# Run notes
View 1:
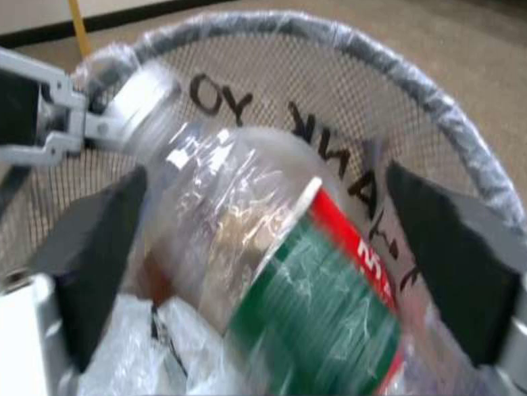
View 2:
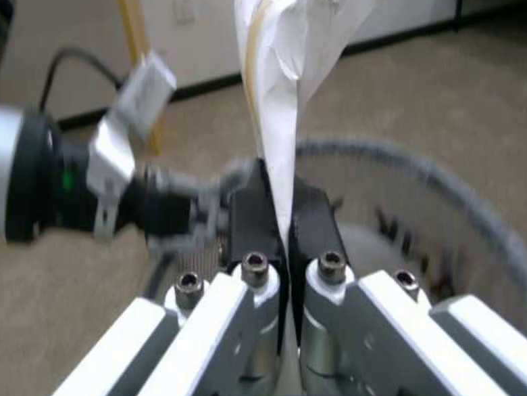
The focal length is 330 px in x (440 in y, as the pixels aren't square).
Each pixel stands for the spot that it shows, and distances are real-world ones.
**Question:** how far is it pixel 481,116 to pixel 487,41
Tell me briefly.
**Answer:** ~71.1cm

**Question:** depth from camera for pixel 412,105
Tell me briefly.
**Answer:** Its depth is about 130.5cm.

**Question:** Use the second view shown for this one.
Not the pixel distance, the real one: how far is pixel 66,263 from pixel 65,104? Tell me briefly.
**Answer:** I get 97.7cm.

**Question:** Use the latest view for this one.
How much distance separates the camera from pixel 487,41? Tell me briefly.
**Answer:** The camera is 165.9cm from pixel 487,41.

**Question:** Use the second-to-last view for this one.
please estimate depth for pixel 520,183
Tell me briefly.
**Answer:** About 76.5cm from the camera.

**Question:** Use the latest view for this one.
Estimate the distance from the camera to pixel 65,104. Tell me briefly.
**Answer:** I'd estimate 160.0cm.

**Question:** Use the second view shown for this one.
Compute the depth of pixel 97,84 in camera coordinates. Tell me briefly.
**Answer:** About 158.5cm from the camera.

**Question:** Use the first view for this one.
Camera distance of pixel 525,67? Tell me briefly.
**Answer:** Maybe 111.4cm.

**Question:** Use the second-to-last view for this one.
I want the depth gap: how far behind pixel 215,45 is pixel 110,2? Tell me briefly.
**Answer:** Looks like 116.8cm.

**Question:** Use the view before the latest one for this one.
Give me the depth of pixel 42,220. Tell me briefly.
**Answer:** The camera is 18.2cm from pixel 42,220.

